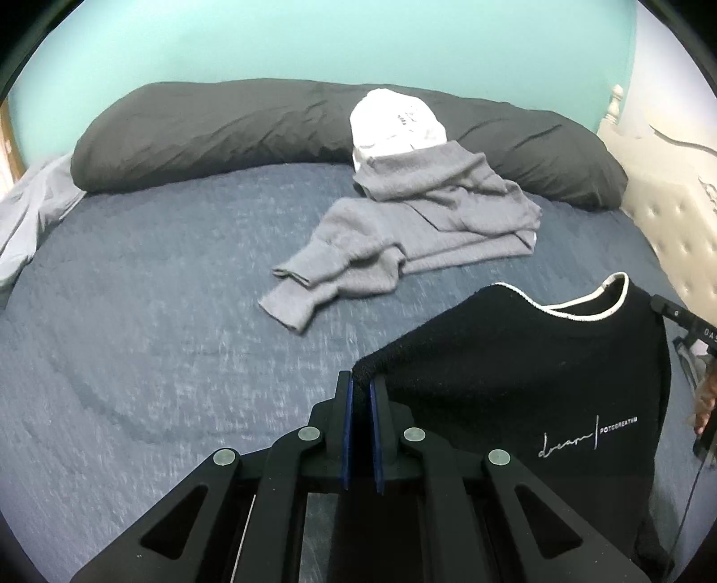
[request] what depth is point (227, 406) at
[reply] 9.3 inches
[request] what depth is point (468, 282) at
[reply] 15.3 inches
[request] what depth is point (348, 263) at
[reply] 13.9 inches
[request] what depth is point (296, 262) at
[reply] 13.3 inches
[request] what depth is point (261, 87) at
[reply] 19.4 inches
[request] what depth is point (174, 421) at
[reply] 8.4 inches
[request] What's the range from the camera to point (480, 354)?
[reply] 5.6 inches
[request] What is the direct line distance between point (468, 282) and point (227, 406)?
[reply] 13.9 inches
